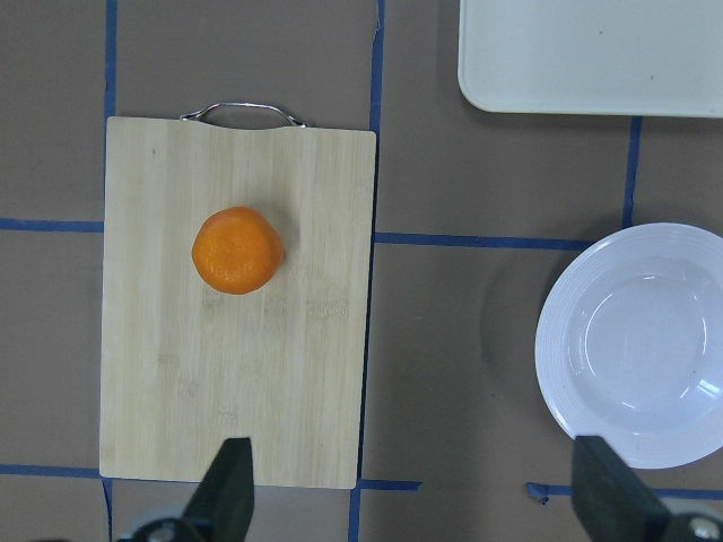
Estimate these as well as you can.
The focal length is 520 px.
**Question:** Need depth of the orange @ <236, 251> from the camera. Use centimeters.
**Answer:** about 41 centimeters

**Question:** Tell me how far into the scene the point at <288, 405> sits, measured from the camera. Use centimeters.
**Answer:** about 49 centimeters

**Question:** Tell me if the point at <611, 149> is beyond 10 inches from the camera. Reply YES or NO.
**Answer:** YES

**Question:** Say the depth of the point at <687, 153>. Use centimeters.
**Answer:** about 48 centimeters

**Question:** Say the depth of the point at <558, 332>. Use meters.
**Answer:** about 0.47 meters

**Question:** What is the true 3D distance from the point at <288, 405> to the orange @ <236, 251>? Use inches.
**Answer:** about 6 inches

